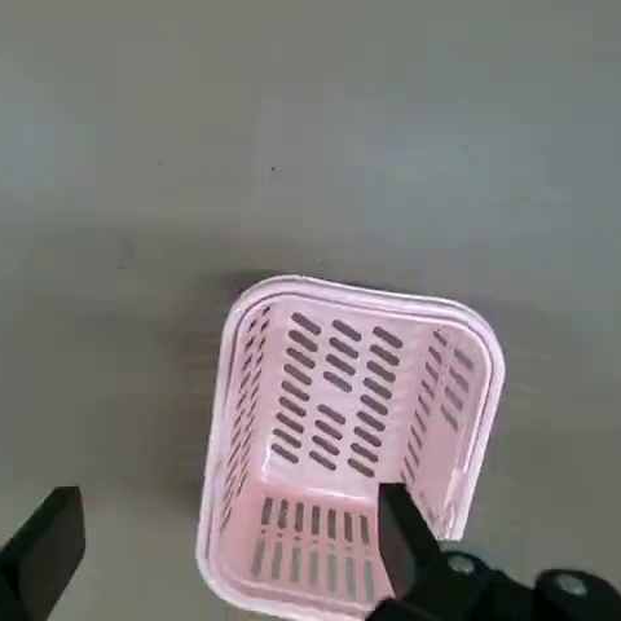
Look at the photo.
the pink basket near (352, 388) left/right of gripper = right
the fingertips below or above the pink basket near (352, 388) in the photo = below
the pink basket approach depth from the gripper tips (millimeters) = 354
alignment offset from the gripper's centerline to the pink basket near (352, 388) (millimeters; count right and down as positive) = (99, 65)
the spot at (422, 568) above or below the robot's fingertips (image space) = below
